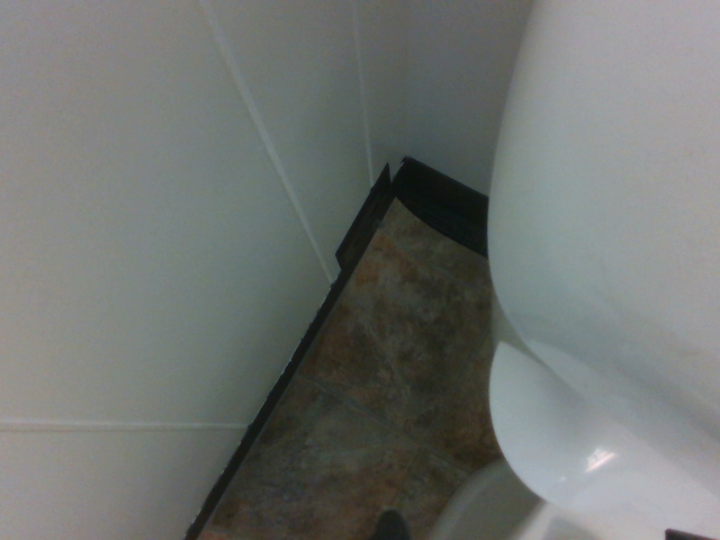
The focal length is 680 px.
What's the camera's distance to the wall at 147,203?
~32.7 centimetres
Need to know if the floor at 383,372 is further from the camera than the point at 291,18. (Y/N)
Y
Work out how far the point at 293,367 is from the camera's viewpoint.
~78.4 centimetres
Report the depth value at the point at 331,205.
~60.6 centimetres
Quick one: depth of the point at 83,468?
~40.4 centimetres
